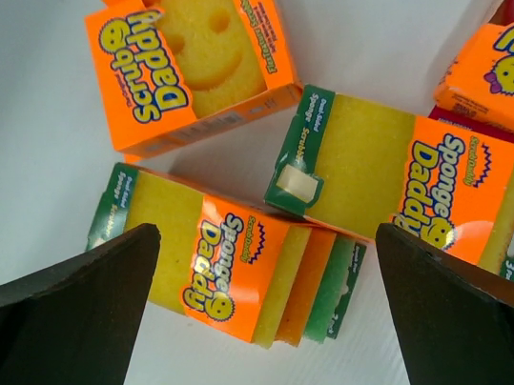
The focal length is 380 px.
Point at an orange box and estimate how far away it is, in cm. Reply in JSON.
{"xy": [167, 81], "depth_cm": 24.9}
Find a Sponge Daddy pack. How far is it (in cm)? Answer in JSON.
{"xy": [362, 163], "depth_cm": 19.8}
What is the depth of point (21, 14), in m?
0.33
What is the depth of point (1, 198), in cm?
31.9
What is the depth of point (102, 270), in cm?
10.0
